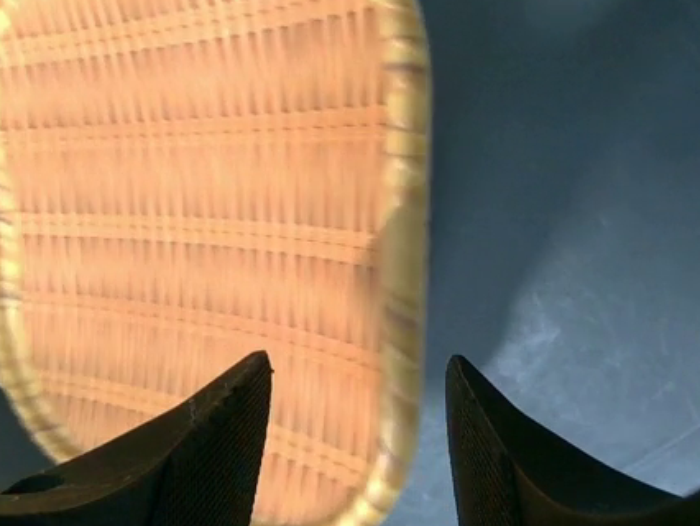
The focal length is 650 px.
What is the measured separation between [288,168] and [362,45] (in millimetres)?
40

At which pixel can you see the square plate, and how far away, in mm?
(186, 176), 206 mm

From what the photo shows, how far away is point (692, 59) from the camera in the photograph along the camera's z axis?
0.625 ft

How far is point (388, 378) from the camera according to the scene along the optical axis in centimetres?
16.6

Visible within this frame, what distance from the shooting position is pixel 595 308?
0.711 ft

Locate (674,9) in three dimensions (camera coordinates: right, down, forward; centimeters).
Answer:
(9.7, -7.6, 18.9)

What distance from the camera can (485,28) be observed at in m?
0.211

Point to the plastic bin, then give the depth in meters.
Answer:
(630, 127), 0.201 meters

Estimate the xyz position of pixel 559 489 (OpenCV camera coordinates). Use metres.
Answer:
(0.024, 0.026, 0.072)

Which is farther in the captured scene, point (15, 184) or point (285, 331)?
point (15, 184)

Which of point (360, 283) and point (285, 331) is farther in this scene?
point (285, 331)

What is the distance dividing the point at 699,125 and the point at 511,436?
147 millimetres

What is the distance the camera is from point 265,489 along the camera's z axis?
0.660ft

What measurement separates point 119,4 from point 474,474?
0.598 ft

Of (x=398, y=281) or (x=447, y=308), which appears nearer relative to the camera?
(x=398, y=281)

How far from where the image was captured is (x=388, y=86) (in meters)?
0.156

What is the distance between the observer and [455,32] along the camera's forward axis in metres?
0.215

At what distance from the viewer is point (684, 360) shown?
20.9cm

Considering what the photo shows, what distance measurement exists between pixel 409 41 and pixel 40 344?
0.193 meters
